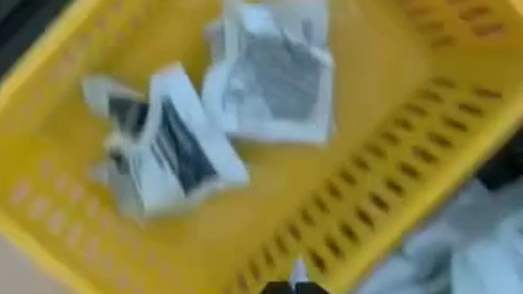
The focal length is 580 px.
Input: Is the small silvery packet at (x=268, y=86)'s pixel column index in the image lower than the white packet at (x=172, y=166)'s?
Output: no
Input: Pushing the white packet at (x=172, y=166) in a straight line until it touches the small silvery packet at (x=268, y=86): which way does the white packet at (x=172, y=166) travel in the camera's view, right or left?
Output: right
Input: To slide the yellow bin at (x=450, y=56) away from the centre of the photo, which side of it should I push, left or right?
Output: left
